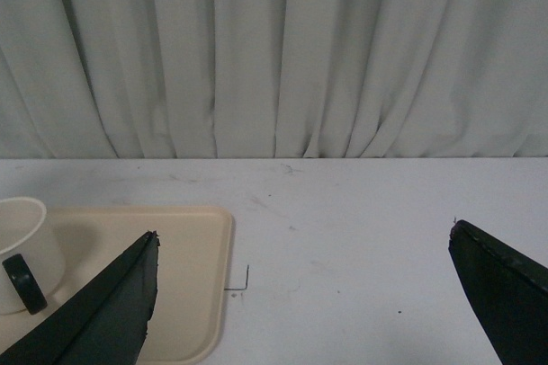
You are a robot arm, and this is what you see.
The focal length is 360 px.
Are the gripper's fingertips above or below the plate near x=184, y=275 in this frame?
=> above
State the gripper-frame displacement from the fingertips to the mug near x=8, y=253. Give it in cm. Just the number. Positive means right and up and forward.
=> (-23.6, -16.9, +15.6)
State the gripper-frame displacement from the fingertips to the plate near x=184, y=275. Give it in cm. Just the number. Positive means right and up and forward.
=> (-9.7, -26.0, +21.1)
